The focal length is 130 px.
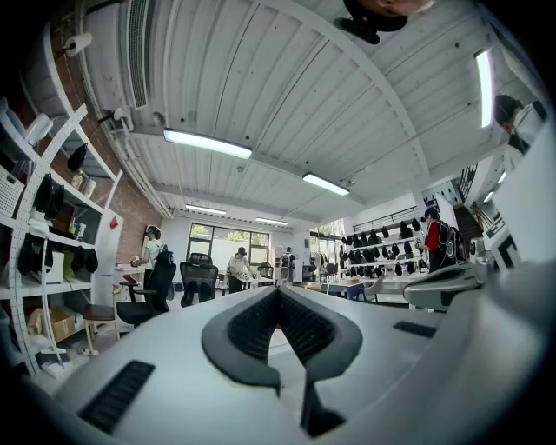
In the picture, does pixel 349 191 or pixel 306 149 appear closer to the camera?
pixel 306 149

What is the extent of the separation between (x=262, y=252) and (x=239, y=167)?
11.599 ft

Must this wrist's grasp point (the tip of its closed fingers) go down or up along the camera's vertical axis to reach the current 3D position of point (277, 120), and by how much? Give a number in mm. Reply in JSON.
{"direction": "up", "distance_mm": 1448}

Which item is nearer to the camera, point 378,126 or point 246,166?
point 378,126

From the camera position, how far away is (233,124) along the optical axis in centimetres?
157.2

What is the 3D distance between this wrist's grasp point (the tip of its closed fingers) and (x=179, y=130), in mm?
2004

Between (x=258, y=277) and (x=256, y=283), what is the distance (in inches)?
13.39

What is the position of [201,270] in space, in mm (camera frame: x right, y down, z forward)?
(-910, 592, 1431)

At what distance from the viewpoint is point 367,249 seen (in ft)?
9.256

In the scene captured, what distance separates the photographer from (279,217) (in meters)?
4.710

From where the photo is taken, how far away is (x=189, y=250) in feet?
13.476

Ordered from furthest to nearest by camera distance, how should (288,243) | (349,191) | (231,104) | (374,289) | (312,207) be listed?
(288,243), (312,207), (349,191), (374,289), (231,104)

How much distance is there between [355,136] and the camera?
1647 millimetres

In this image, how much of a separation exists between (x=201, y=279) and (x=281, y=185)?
251.1 centimetres

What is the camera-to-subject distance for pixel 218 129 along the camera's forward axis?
1.613 m

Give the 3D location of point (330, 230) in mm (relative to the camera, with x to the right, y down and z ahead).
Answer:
(2683, 413, 6169)

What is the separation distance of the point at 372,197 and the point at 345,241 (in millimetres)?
1562

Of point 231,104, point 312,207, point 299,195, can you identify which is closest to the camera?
point 231,104

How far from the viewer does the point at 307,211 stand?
4.527 metres

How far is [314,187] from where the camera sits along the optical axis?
121.25 inches

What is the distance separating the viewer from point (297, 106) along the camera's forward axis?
1.333 m

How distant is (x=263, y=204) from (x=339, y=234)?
4.446 m

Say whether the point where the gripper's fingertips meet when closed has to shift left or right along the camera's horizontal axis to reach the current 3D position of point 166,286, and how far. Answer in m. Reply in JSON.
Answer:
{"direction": "left", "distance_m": 1.232}

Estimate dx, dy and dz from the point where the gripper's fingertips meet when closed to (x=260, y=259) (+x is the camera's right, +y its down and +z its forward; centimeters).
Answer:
(-61.8, 140.2, 491.9)

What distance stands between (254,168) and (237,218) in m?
2.948

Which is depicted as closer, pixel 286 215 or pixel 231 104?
pixel 231 104

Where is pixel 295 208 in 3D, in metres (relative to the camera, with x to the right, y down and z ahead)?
(0.657, -0.467, 4.277)
